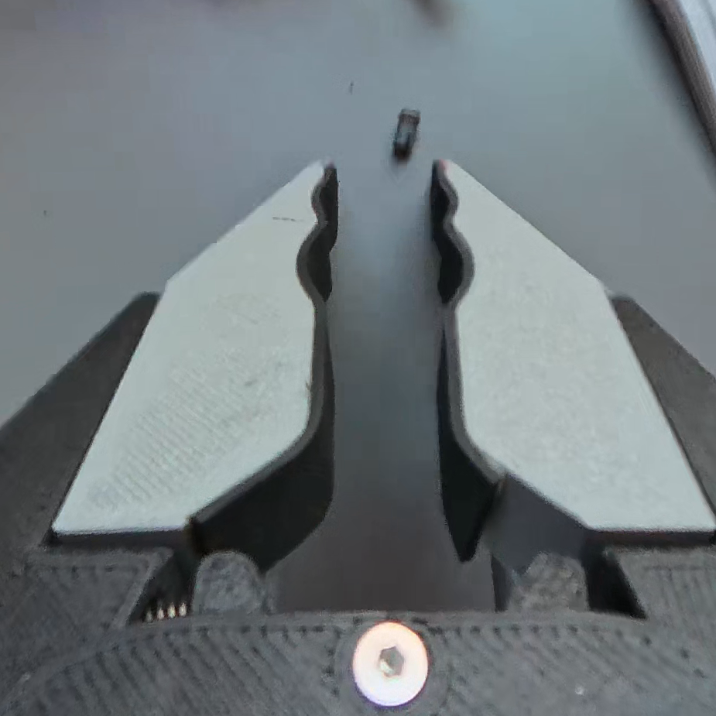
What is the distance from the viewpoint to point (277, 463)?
0.074 meters

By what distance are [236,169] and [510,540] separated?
11.0 centimetres

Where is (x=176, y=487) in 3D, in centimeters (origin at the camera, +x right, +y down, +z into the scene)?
(-2.0, 1.3, 7.3)

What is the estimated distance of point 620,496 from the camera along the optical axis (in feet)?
0.230

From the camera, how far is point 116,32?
0.493ft

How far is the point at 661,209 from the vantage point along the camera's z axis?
0.145m

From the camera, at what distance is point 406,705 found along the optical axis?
5.5cm

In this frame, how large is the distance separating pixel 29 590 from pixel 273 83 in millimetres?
124

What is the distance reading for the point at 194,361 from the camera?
8.6 centimetres

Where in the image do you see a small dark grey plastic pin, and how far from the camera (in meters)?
[405,132], 0.144 meters

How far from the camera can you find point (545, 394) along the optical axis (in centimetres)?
8.0

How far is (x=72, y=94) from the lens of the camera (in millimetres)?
150

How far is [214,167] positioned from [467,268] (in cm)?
7.9

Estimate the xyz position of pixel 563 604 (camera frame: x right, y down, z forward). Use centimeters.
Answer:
(1.9, 2.1, 6.2)
